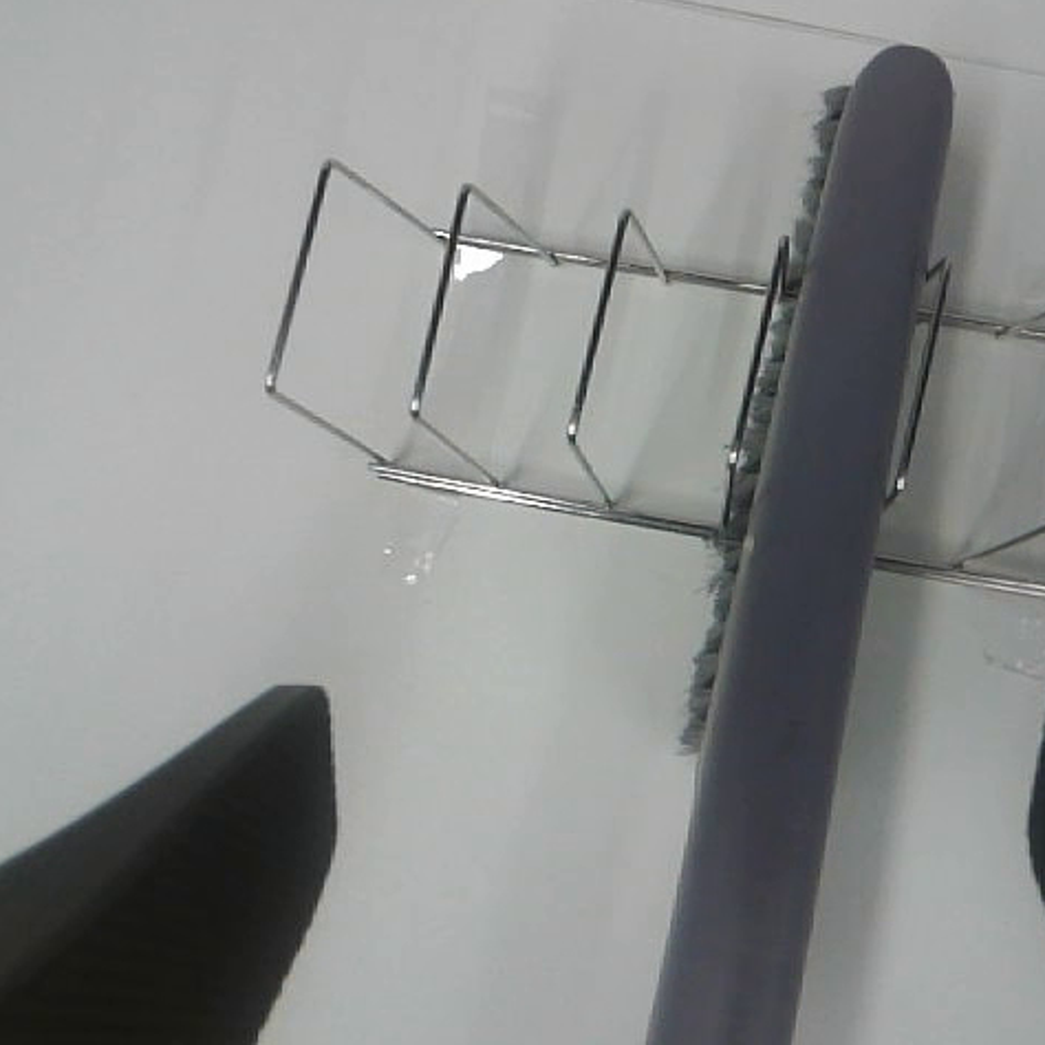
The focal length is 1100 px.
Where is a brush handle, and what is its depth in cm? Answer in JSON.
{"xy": [735, 957], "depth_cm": 23.1}
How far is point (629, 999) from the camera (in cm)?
35.0
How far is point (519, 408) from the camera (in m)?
0.370
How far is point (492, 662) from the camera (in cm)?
36.1
